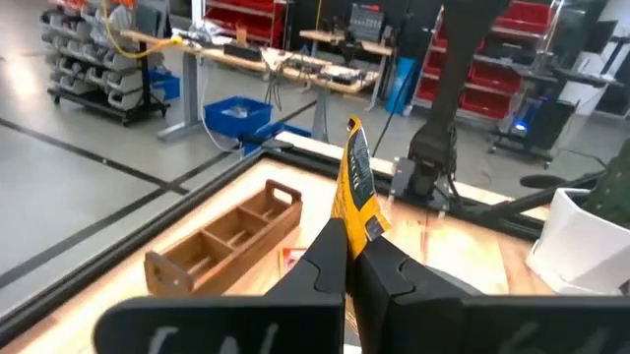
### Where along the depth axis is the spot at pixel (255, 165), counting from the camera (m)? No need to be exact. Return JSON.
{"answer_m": 0.7}

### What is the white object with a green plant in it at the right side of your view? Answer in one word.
Pot

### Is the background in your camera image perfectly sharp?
No, the background looks somewhat soft and blurry.

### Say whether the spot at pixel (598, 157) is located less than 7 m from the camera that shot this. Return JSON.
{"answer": true}

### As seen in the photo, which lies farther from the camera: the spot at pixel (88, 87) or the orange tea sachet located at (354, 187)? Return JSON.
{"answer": "spot at pixel (88, 87)"}

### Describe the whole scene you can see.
Your black gripper is holding a yellow-orange and black packet above a light wooden tabletop with a dark frame, where a brown wooden box with compartments sits to the left and a white planter to the right. Behind it is a workshop-like room with a grey floor marked by dark lines, cluttered workbenches, blue bins, and racks holding red and grey bins.

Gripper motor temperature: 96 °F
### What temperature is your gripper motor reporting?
My gripper motor is reporting 96 °F.

